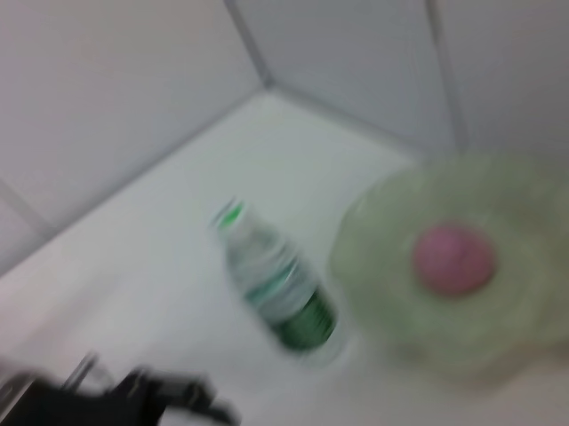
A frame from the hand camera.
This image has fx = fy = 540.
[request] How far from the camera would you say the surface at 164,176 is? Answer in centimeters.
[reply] Depth: 75.5 centimeters.
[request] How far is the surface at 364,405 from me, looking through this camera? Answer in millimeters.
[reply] Approximately 421 millimeters.
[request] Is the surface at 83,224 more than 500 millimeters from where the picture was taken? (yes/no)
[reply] Yes
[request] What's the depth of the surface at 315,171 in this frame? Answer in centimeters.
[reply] Around 63.8 centimeters.
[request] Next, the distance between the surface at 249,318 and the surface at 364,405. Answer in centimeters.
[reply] About 15.0 centimeters apart.
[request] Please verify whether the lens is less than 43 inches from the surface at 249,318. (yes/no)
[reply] Yes
